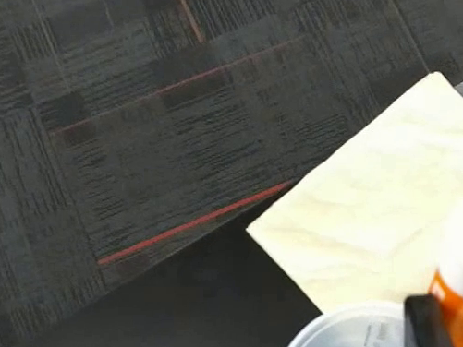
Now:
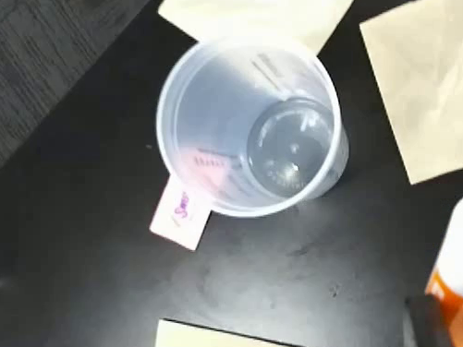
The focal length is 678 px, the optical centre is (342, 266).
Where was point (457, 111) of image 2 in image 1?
out of view
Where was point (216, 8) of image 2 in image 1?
[307, 243]
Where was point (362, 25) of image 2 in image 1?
hidden
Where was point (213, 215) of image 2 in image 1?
out of view
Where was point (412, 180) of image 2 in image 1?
out of view
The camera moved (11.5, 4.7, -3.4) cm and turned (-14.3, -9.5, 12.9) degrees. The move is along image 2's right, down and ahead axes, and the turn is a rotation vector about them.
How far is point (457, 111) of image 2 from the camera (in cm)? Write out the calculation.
In image 1: out of view, so can't triangulate
Depth ≈ 42.0 cm
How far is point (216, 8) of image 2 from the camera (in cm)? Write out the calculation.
In image 1: (307, 243)
Lens distortion: small
Without the rotation = (307, 243) rotated by (14.3, 9.5, -12.9) degrees = (396, 65)
Disparity in x = 396 − 216 = 180 px
Pixels from centre = 396 − 342 = 54 px
Depth = (focal length × move right − pixels from centre × move ahead) ÷ disparity = (678 × 11.5 − 54 × (-3.4)) ÷ 180 = (7797 − (-183.6)) ÷ 180 = 7980.6 ÷ 180 = 44.3 cm
